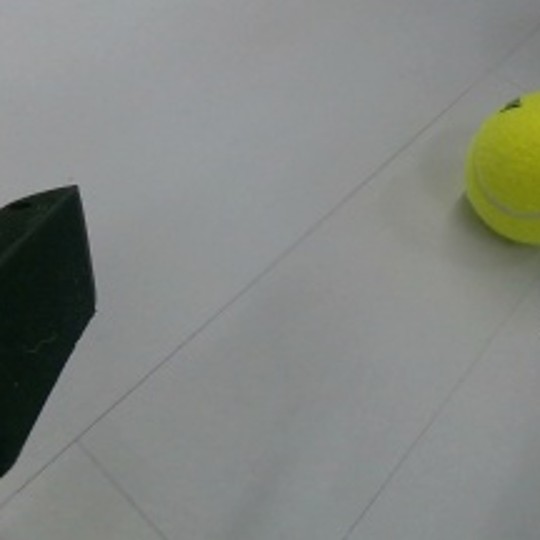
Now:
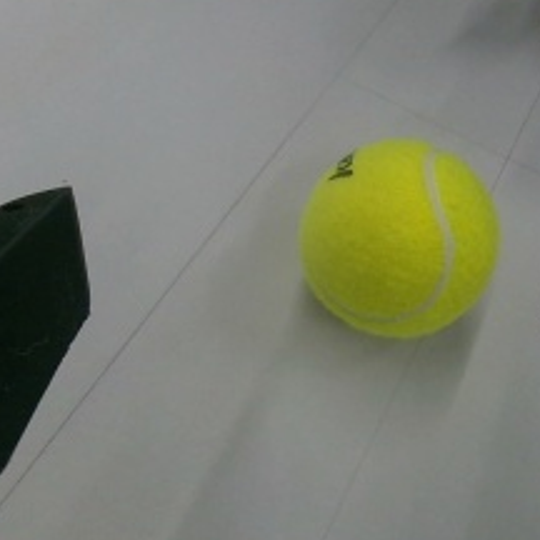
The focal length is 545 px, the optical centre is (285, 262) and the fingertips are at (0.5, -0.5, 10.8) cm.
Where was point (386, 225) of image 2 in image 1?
out of view
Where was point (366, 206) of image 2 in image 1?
[531, 123]
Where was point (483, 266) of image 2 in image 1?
out of view
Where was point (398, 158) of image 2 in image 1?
out of view
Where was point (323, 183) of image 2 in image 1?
[494, 115]
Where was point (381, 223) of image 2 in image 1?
out of view
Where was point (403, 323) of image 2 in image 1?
out of view
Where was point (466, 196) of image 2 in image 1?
out of view
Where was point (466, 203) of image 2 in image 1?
out of view
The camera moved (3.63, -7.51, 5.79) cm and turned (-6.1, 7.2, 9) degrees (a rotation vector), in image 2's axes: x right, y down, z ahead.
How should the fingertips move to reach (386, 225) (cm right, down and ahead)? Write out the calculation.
In image 1: out of view, so can't triangulate
Depth by eye ≈ 15.8 cm
Right of the camera = (x − centre x) × depth / focal length = (386 − 285) × 15.8 / 545 = 2.9 cm
Down from the camera = (y − centre y) × depth / focal length = (225 − 262) × 15.8 / 545 = -1.1 cm
Offset = (right, down, depth) − fingertips = (2.9, -1.1, 15.8) − (0.5, -0.5, 10.8) = (2.4, -0.6, 5.0) cm
Would closing now pinch that exact spot? no
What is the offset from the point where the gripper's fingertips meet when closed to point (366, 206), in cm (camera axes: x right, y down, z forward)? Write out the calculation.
In image 1: (531, 123)
Lens distortion: small
Corrected for the turn = (531, 123) rotated by (6.1, -7.2, -9) degrees = (431, 36)
Parallax in y = 36 − 206 = -170 px
Pixels from centre = 36 − 262 = -226 px
Depth = (focal length × move down − pixels from centre × move ahead) / parallax = (545 × (-7.51) − (-226) × 5.79) / (-170) = (-4092.95 − (-1308.54)) / (-170) = -2784.41 / (-170) = 16.4 cm
Right of the camera = (x − centre x) × depth / focal length = (366 − 285) × 16.4 / 545 = 2.4 cm
Down from the camera = (y − centre y) × depth / focal length = (206 − 262) × 16.4 / 545 = -1.7 cm
Offset = (right, down, depth) − fingertips = (2.4, -1.7, 16.4) − (0.5, -0.5, 10.8) = (1.9, -1.2, 5.6) cm
Would closing now pinch that exact spot? no
